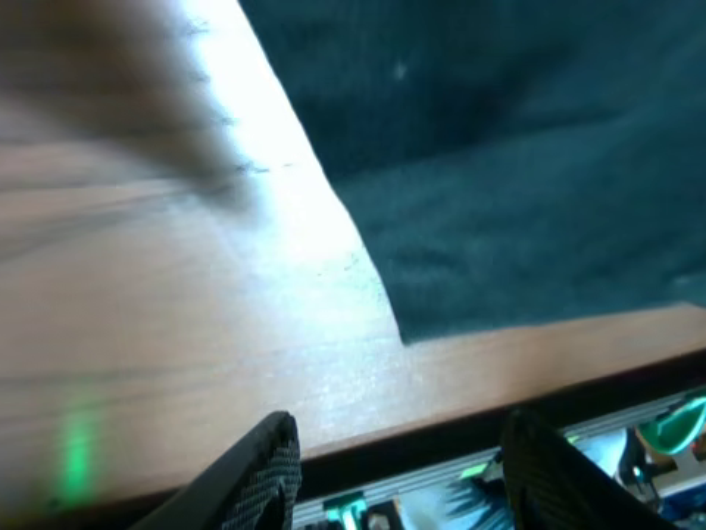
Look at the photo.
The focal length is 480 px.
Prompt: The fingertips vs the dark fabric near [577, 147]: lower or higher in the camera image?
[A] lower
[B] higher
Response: [A] lower

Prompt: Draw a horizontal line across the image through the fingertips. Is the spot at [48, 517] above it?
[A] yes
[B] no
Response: [B] no

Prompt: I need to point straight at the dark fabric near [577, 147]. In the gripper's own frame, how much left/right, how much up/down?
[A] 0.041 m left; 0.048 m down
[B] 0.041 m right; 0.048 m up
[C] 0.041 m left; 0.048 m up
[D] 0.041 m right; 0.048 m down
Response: [B] 0.041 m right; 0.048 m up

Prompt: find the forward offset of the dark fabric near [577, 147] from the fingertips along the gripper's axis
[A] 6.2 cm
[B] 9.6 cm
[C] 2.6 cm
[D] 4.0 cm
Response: [D] 4.0 cm

